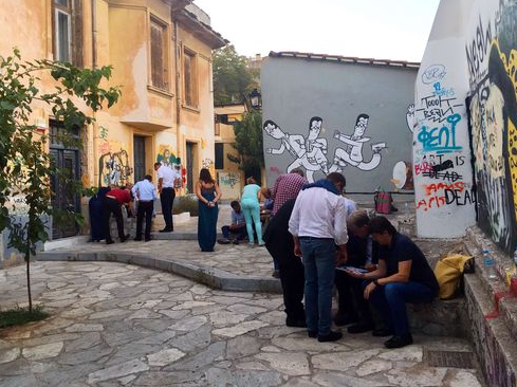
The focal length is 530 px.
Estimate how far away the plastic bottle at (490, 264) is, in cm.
478.1
